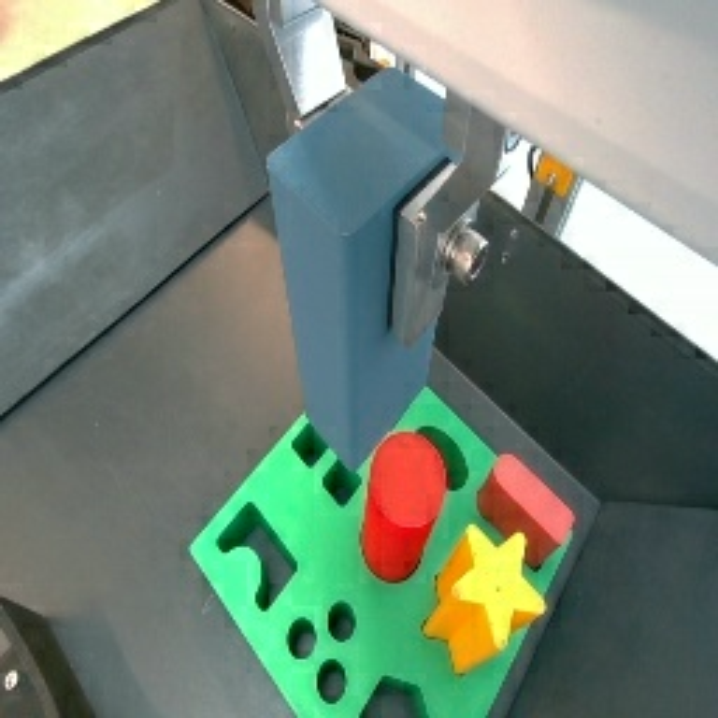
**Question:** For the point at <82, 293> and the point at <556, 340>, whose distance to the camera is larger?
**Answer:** The point at <82, 293>.

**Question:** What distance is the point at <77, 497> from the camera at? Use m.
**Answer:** 0.421 m.

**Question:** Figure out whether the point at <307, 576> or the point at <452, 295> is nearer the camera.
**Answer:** The point at <307, 576>.

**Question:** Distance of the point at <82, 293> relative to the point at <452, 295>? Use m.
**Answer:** 0.410 m.

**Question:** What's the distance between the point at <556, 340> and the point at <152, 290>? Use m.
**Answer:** 0.453 m.

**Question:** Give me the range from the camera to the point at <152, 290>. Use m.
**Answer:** 0.530 m.

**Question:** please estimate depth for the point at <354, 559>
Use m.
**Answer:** 0.356 m.

